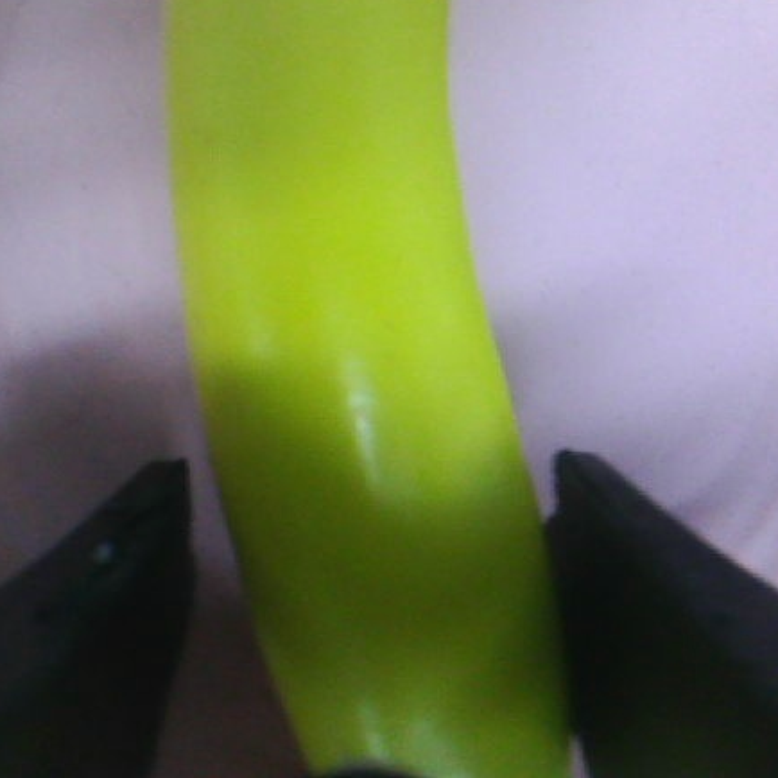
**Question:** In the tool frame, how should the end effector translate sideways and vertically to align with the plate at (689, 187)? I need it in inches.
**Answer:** 2.2 inches right, 1.5 inches up

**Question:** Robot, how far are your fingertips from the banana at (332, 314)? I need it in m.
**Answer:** 0.040 metres

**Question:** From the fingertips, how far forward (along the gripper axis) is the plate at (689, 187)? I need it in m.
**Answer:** 0.052 metres

